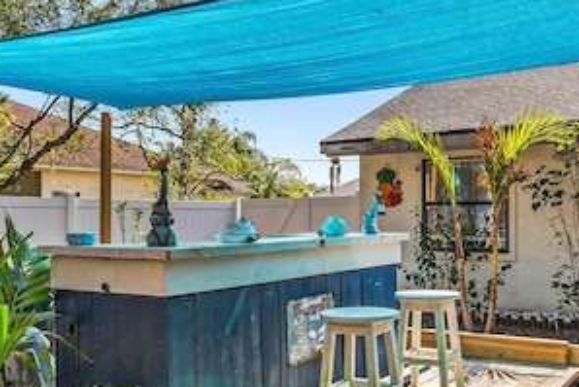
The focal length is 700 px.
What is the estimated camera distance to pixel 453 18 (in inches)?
133

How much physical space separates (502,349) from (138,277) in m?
3.93

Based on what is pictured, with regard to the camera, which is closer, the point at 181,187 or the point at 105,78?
the point at 105,78

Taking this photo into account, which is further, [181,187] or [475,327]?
[181,187]

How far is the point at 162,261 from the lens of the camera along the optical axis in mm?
2799

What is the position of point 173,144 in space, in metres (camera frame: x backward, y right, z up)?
(-12.71, -2.10, 0.88)

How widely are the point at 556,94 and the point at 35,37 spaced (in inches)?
284

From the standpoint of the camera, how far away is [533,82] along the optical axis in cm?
962

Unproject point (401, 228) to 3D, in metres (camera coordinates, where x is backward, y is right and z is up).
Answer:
(-9.48, 1.52, -0.48)

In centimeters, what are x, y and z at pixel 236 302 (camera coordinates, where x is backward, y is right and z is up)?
(-319, -24, -50)

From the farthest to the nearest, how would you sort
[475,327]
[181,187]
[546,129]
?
[181,187], [475,327], [546,129]

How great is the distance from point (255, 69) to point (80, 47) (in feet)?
3.73

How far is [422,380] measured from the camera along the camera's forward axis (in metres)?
4.98

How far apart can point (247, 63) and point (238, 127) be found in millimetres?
8864

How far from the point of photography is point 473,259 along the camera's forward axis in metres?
8.88

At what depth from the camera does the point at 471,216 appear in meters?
9.00

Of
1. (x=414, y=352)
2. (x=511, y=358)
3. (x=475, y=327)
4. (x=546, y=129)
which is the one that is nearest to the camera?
(x=414, y=352)

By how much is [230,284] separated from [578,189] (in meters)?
6.30

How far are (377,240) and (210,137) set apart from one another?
869 cm

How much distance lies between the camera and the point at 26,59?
4124 mm

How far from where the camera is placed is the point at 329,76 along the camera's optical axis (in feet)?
15.7

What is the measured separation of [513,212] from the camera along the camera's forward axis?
28.3ft

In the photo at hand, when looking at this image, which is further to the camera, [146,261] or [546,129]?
[546,129]
